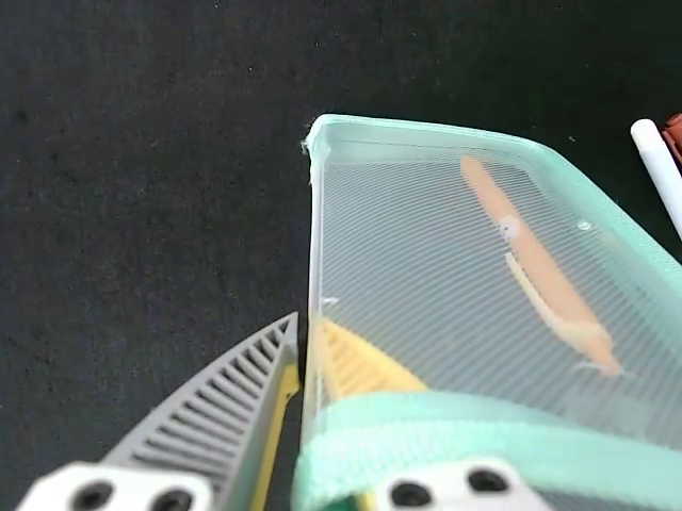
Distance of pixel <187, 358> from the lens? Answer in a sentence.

From the lens, pixel <187, 358> is about 0.27 meters away.

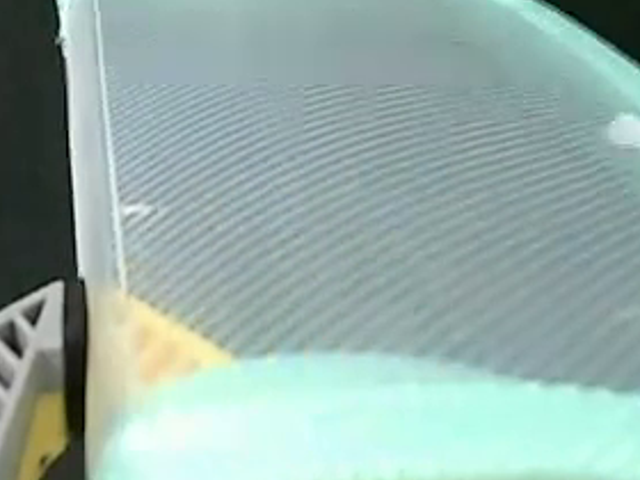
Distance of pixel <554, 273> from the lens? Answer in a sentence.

From the lens, pixel <554, 273> is about 0.19 meters away.

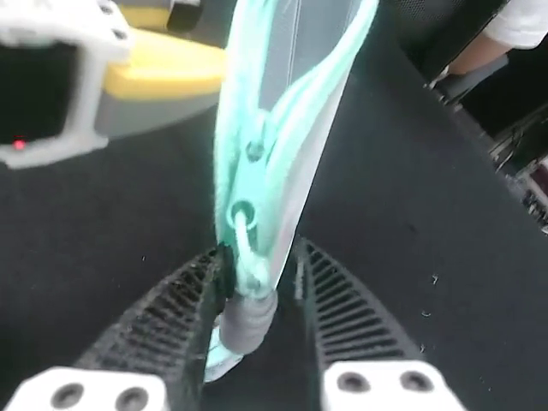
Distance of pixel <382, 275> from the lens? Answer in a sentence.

From the lens, pixel <382, 275> is about 0.33 meters away.

